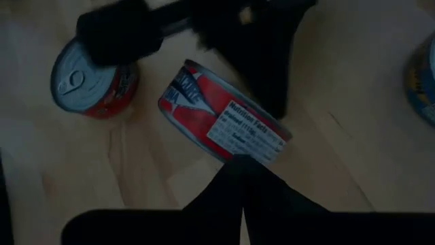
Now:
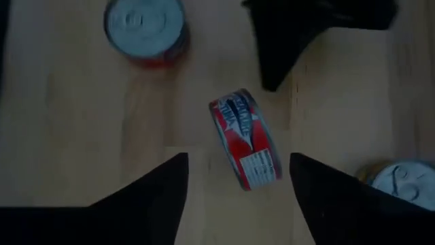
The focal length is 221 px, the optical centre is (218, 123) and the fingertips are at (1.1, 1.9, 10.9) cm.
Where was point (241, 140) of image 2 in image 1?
[195, 111]
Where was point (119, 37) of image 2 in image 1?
[70, 100]
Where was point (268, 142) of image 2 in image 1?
[231, 94]
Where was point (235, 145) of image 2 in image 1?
[190, 121]
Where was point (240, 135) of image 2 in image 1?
[191, 106]
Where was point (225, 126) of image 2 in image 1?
[171, 108]
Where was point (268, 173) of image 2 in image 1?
[259, 133]
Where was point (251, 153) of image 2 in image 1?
[215, 119]
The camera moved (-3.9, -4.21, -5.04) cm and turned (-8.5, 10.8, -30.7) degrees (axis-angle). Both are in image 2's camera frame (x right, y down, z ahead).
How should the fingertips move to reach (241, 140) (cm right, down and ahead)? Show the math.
Match in image 1: (195, 111)
Lens distortion: small
With the camera's turn undone = (195, 111) rotated by (8.5, -10.8, 30.7) degrees = (171, 56)
Parallax in y = 56 - 140 = -84 px
Pixels from centre = 56 - 123 = -67 px
Depth = (focal length · move down - pixels from centre · move ahead) / parallax = (221 · (-4.21) - (-67) · (-5.04)) / (-84) = (-930.41 - 337.68) / (-84) = -1268.09 / (-84) = 15.1 cm
Right of the camera = (x - centre x) · depth / focal length = (241 - 218) · 15.1 / 221 = 1.6 cm
Down from the camera = (y - centre y) · depth / focal length = (140 - 123) · 15.1 / 221 = 1.2 cm
Offset = (right, down, depth) - fingertips = (1.6, 1.2, 15.1) - (1.1, 1.9, 10.9) = (0.5, -0.7, 4.2) cm
Between the fingers? no
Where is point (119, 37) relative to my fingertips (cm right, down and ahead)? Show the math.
Match in image 1: (70, 100)
Lens distortion: small
With the camera's turn undone = (70, 100) rotated by (8.5, -10.8, 30.7) degrees = (42, -41)
Parallax in y = -41 - 37 = -78 px
Pixels from centre = -41 - 123 = -164 px
Depth = (focal length · move down - pixels from centre · move ahead) / parallax = (221 · (-4.21) - (-164) · (-5.04)) / (-78) = (-930.41 - 826.56) / (-78) = -1756.97 / (-78) = 22.5 cm
Right of the camera = (x - centre x) · depth / focal length = (119 - 218) · 22.5 / 221 = -10.1 cm
Down from the camera = (y - centre y) · depth / focal length = (37 - 123) · 22.5 / 221 = -8.8 cm
Offset = (right, down, depth) - fingertips = (-10.1, -8.8, 22.5) - (1.1, 1.9, 10.9) = (-11.2, -10.7, 11.6) cm
Between the fingers? no
